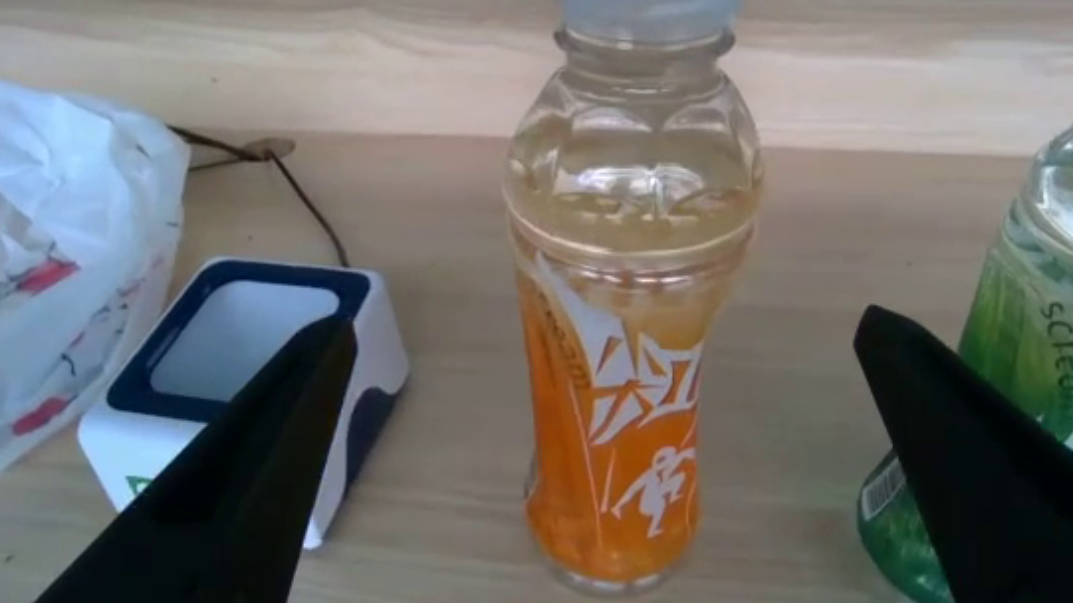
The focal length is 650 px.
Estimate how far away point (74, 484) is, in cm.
31.4
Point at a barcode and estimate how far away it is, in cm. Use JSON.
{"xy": [885, 486], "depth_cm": 24.3}
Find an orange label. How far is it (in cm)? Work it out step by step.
Position in the image: (611, 506)
Opposite edges: (534, 417), (695, 417)
Apparent size = 695 - 534 = 161 px
Real size ≈ 4.9 cm
Depth = focal length · real size / apparent size = 650 · 4.9 / 161 = 19.8 cm
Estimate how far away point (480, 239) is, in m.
0.467
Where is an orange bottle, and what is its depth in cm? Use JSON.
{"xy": [633, 181], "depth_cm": 14.5}
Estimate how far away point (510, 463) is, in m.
0.322
